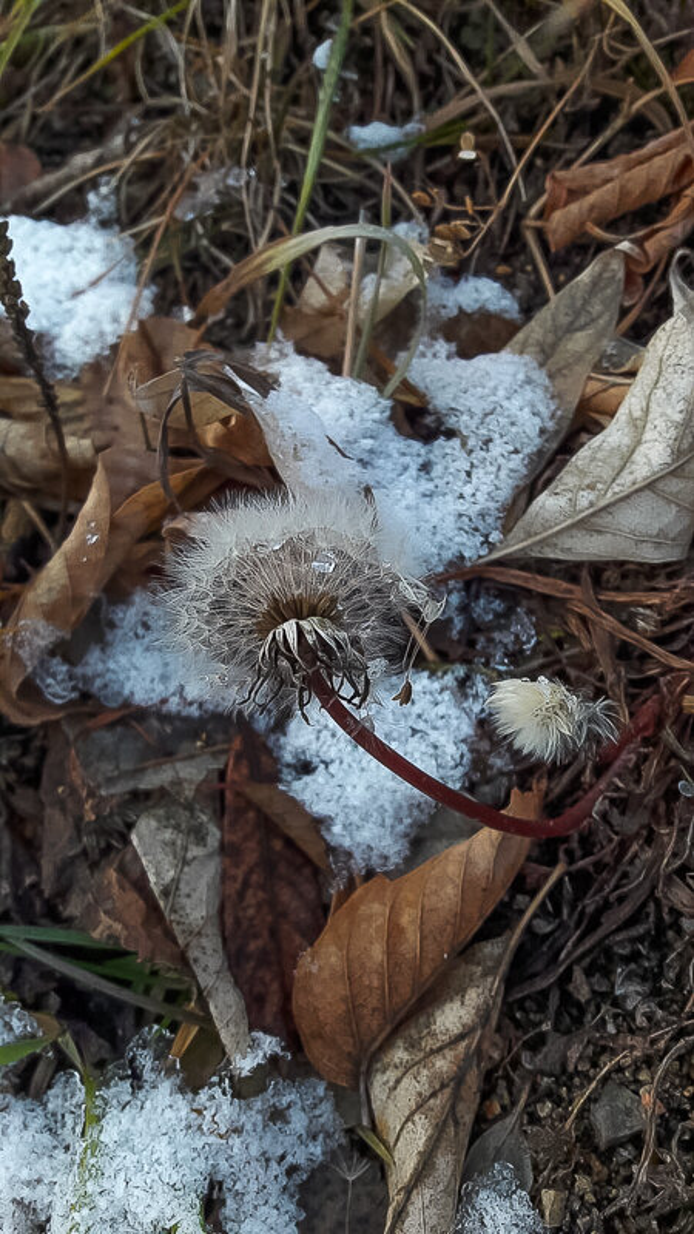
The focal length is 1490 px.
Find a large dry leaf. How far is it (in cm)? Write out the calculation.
Pixel: (262, 895)
Edge pixels: (247, 725), (281, 1037)
Apparent size = sqrt((281 - 247)^2 + (1037 - 725)^2) = 314 px
Physical size: about 5.3 cm
Distance = focal length * physical size / apparent size = 1490 * 5.3 / 314 = 25.1 cm
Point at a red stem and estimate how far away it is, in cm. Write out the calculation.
Pixel: (474, 805)
Edge pixels: (332, 719), (606, 784)
Apparent size = sqrt((606 - 332)^2 + (784 - 719)^2) = 282 px
Physical size: about 4.4 cm
Distance = focal length * physical size / apparent size = 1490 * 4.4 / 282 = 23.2 cm
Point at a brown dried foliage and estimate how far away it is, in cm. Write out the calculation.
Pixel: (398, 946)
Edge pixels: (306, 1051), (537, 795)
Apparent size = sqrt((537 - 306)^2 + (1051 - 795)^2) = 345 px
Physical size: about 5.6 cm
Distance = focal length * physical size / apparent size = 1490 * 5.6 / 345 = 24.2 cm
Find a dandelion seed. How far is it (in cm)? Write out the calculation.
Pixel: (295, 596)
Edge pixels: (165, 593), (440, 605)
Apparent size = sqrt((440 - 165)^2 + (605 - 593)^2) = 275 px
Physical size: about 4.3 cm
Distance = focal length * physical size / apparent size = 1490 * 4.3 / 275 = 23.3 cm
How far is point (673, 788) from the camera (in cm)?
24.4
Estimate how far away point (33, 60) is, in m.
0.30
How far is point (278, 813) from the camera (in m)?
0.25
